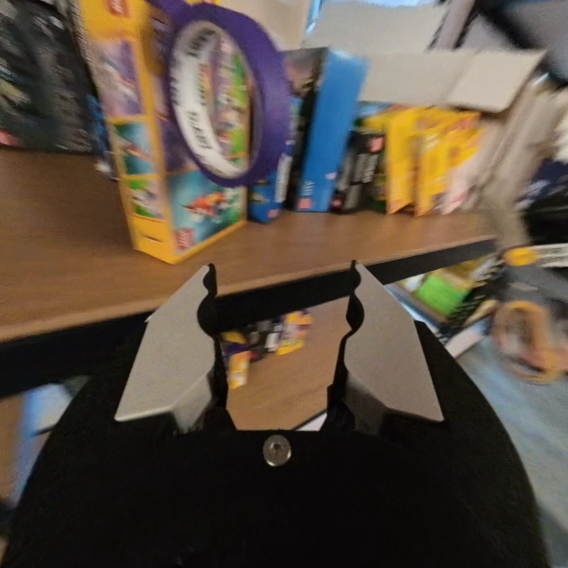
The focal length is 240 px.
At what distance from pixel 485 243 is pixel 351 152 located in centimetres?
40.0

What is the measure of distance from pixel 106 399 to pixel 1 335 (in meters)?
0.161

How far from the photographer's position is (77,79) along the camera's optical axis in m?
0.398

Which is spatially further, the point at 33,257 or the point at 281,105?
the point at 33,257

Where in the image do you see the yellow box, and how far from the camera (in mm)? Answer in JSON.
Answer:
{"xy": [147, 153], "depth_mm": 183}

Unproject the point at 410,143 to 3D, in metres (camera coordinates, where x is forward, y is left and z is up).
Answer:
(0.441, -0.234, 0.260)

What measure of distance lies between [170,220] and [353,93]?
1.099 ft

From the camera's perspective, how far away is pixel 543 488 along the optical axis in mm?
1236

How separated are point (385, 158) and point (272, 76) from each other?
0.385m

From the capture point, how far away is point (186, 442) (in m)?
0.052

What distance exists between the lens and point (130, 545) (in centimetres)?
3.9

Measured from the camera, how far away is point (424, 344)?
0.079m

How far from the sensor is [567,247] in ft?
0.817

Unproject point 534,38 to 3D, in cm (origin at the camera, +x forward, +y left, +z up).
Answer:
(105.8, -111.1, 108.9)

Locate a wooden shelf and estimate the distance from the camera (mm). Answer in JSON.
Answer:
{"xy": [77, 276], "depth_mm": 201}

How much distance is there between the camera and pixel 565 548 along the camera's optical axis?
1.056 metres

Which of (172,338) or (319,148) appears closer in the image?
(172,338)

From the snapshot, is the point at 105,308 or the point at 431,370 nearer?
the point at 431,370

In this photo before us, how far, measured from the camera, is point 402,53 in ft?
1.666
